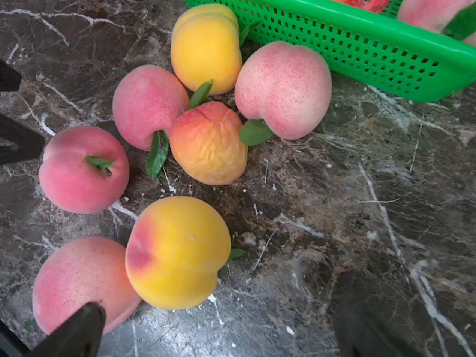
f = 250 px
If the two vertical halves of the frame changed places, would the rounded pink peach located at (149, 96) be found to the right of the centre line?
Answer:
Yes.
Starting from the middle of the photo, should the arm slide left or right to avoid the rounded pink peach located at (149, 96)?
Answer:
Right.
